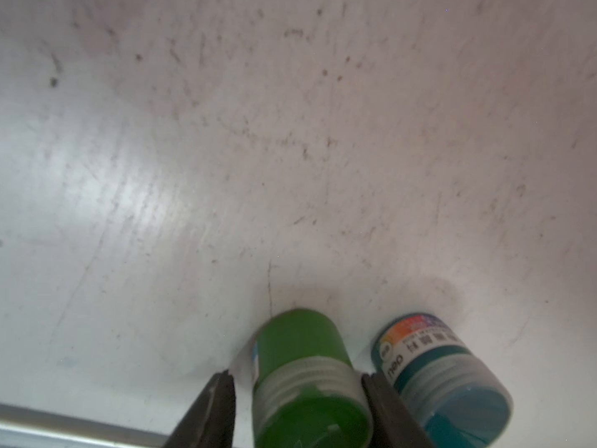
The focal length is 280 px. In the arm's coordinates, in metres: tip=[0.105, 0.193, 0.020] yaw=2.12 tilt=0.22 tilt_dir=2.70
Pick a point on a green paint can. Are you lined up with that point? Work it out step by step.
Green paint can: pixel (313, 419)
Spot straight below the gripper: (305, 390)
Offset right in the picture ≈ -0.002 m
Offset up in the picture ≈ 0.012 m (measured parallel to the ground, though from here the point appears below the landing spot)
Picture right, in the arm's axes = (cos(yaw), sin(yaw)) = (cos(2.12), sin(2.12)) = (-0.522, 0.853)
Picture up, in the arm's axes = (-sin(yaw), cos(yaw)) = (-0.853, -0.522)
Move = offset right × picture right + offset up × picture up = -0.002 × (-0.522, 0.853) + 0.012 × (-0.853, -0.522) = (-0.009, -0.008) m
New position = tip + move = (0.105, 0.193) + (-0.009, -0.008) = (0.096, 0.185) m
Length of the move = √((-0.009)² + (-0.008)²) = 0.012 m
Lined up (within 0.02 m)? 0.012 < 0.02, so yes
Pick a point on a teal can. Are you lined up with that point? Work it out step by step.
Teal can: pixel (457, 400)
Spot straight below the gripper: (305, 390)
Offset right in the picture ≈ 0.043 m
Offset up in the picture ≈ 0.007 m (measured parallel to the ground, though from here the point appears below the landing spot)
Picture right, in the arm's axes = (cos(yaw), sin(yaw)) = (cos(2.12), sin(2.12)) = (-0.522, 0.853)
Picture up, in the arm's axes = (-sin(yaw), cos(yaw)) = (-0.853, -0.522)
Move = offset right × picture right + offset up × picture up = 0.043 × (-0.522, 0.853) + 0.007 × (-0.853, -0.522) = (-0.028, 0.033) m
New position = tip + move = (0.105, 0.193) + (-0.028, 0.033) = (0.077, 0.226) m
Length of the move = √((-0.028)² + 0.033²) = 0.043 m
Lined up (within 0.02 m)? 0.043 ≥ 0.02, so no
